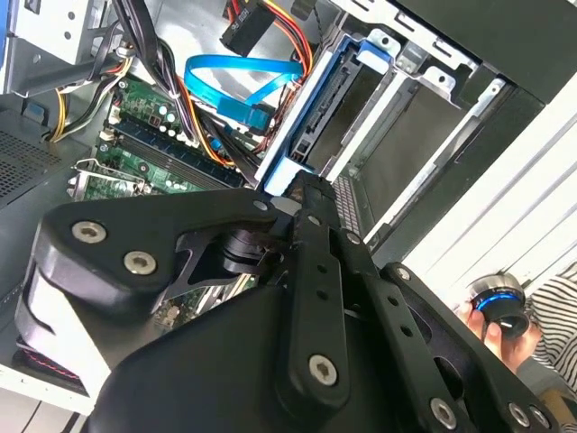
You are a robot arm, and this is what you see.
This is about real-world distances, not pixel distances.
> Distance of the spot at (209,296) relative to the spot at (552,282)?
632 millimetres
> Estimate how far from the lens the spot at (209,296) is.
367 millimetres
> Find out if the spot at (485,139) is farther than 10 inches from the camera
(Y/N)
N
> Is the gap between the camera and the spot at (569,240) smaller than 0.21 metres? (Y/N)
N
